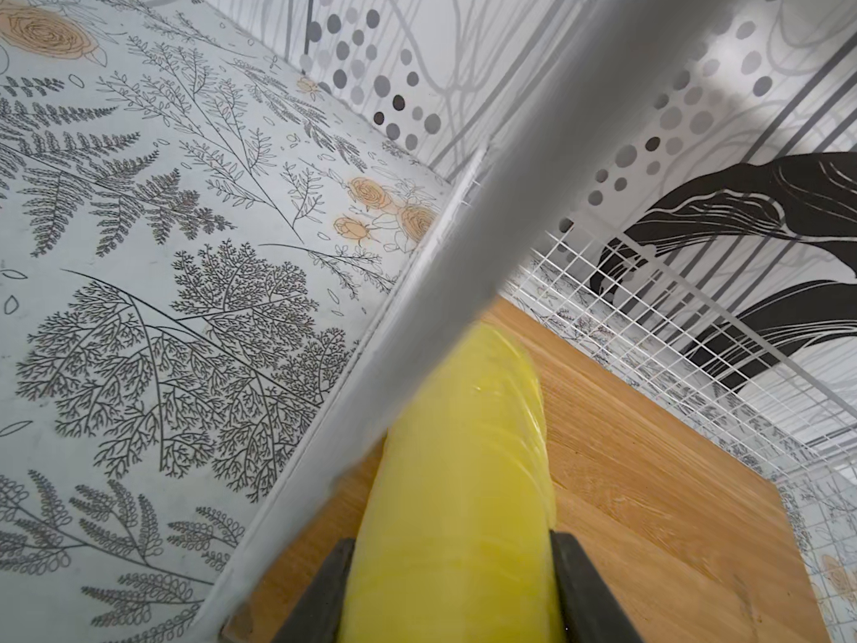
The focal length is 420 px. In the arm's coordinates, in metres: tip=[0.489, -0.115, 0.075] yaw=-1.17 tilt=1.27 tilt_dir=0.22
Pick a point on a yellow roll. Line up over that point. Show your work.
Yellow roll: at (410, 634)
Where the gripper would land: (449, 552)
Error right in the picture ≈ -0.017 m
Error up in the picture ≈ -0.018 m
Picture right, in the arm's axes = (cos(yaw), sin(yaw)) = (cos(-1.17), sin(-1.17)) = (0.390, -0.921)
Picture up, in the arm's axes = (-sin(yaw), cos(yaw)) = (0.921, 0.390)
Move = error right · picture right + error up · picture up = -0.017 · (0.390, -0.921) + (-0.018) · (0.921, 0.390) = (-0.023, 0.009) m
Target = tip + move = (0.489, -0.115) + (-0.023, 0.009) = (0.466, -0.106) m
Distance to move = √((-0.023)² + 0.009²) = 0.025 m
Lined up before moving (within 0.02 m)? 0.025 ≥ 0.02, so no
